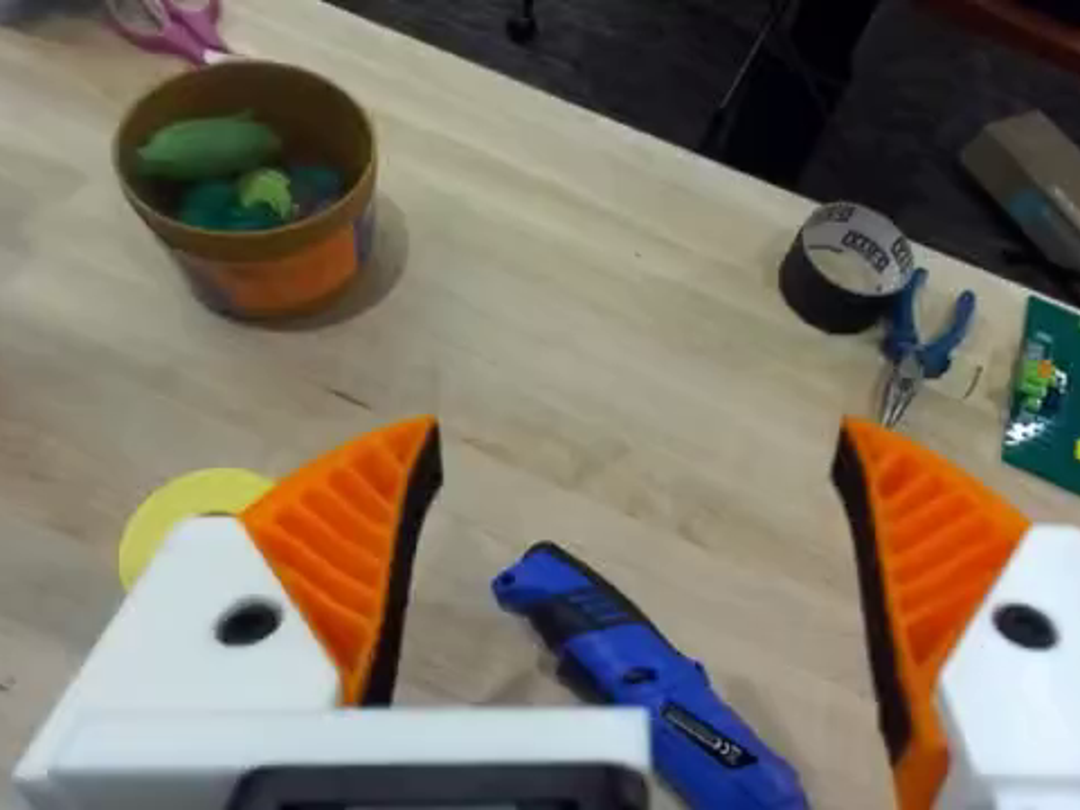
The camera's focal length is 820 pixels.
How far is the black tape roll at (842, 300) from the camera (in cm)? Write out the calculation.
Real span ~ 9.4 cm
Edges: (811, 322), (877, 215)
Apparent span = sqrt((877 - 811)**2 + (322 - 215)**2) = 126 px
Distance from the camera = focal length * real span / apparent span = 820 * 9.4 / 126 = 61.2 cm
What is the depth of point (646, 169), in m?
0.646
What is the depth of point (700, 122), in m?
1.879
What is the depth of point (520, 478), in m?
0.499
